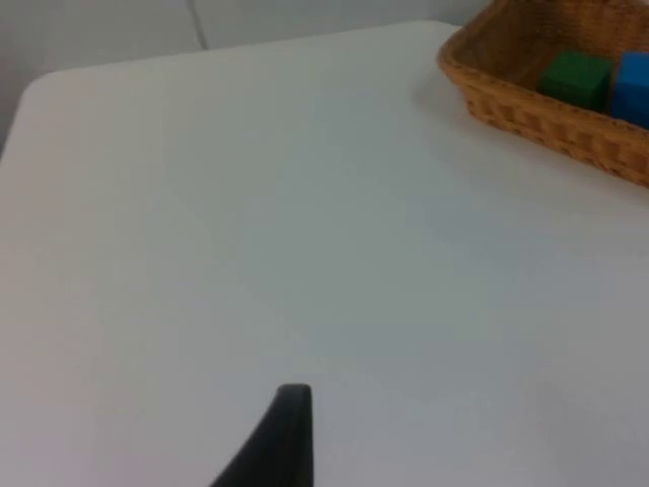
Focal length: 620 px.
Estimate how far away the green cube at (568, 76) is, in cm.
53.5
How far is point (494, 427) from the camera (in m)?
0.413
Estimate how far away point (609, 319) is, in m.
0.460
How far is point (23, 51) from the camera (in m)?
0.713
